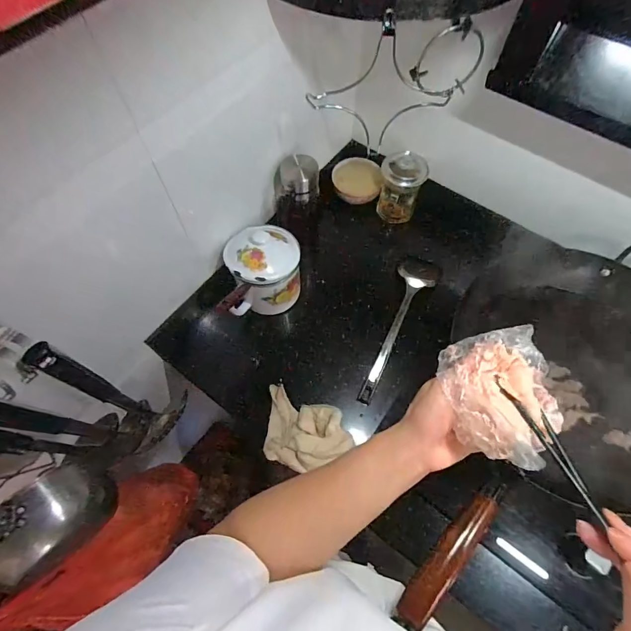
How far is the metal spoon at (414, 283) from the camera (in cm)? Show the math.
Edge pixels: (433, 263), (357, 400)
Real size across the view ≈ 28.6 cm
Apparent size = √((433 - 357)² + (400 - 263)²) = 157 px
Focal length ≈ 380 px
Distance = focal length × real size / apparent size = 380 × 28.6 / 157 = 69.2 cm
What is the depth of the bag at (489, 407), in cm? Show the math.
Edge pixels: (486, 332), (531, 471)
Real size across the view ≈ 12.8 cm
Apparent size = √((531 - 486)² + (471 - 332)²) = 146 px
Distance = focal length × real size / apparent size = 380 × 12.8 / 146 = 33.3 cm
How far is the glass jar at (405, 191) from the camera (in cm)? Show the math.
Edge pixels: (412, 152), (384, 221)
Real size across the view ≈ 14.6 cm
Apparent size = √((412 - 384)² + (221 - 152)²) = 74 px
Distance = focal length × real size / apparent size = 380 × 14.6 / 74 = 75.0 cm
